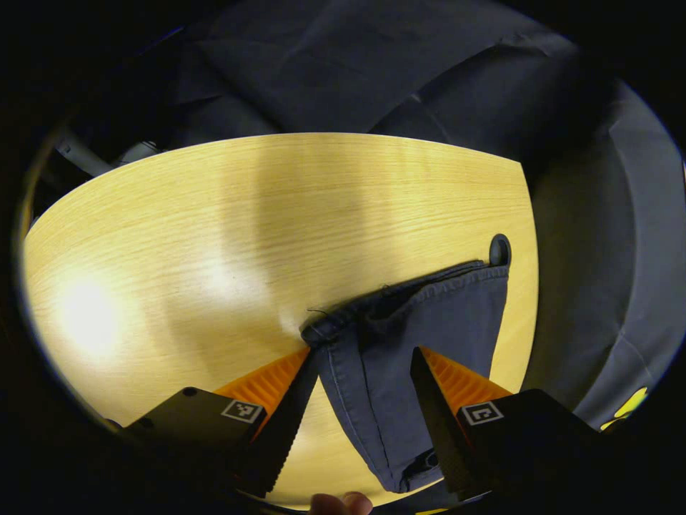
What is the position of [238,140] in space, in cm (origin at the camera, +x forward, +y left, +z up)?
(12.3, 7.3, 8.8)

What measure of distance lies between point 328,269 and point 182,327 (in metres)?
0.110

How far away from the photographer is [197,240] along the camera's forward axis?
119mm

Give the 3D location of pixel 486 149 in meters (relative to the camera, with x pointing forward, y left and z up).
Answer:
(0.327, -0.264, 0.240)

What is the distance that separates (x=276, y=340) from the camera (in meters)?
0.138

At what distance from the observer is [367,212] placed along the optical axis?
0.160 meters

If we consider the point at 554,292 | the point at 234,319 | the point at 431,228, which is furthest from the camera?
the point at 554,292

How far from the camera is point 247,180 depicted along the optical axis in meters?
0.129

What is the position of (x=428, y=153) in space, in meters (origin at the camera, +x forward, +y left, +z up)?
(0.183, -0.077, 0.112)

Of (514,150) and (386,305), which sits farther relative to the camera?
(514,150)

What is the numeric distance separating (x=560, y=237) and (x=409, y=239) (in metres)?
0.296

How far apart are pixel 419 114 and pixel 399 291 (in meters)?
0.436

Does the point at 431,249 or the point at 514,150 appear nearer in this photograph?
the point at 431,249

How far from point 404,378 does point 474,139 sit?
464 mm

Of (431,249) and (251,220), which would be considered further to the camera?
(431,249)

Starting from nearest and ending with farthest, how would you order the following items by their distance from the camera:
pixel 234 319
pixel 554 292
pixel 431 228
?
1. pixel 234 319
2. pixel 431 228
3. pixel 554 292

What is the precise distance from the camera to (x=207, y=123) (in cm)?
42.1

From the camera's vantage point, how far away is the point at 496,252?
0.219 metres

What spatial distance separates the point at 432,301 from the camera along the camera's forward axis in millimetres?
173

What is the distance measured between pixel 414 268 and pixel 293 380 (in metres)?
0.129

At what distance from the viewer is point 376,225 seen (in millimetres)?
163

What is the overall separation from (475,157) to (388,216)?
16.4 cm

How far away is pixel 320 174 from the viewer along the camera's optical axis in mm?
146
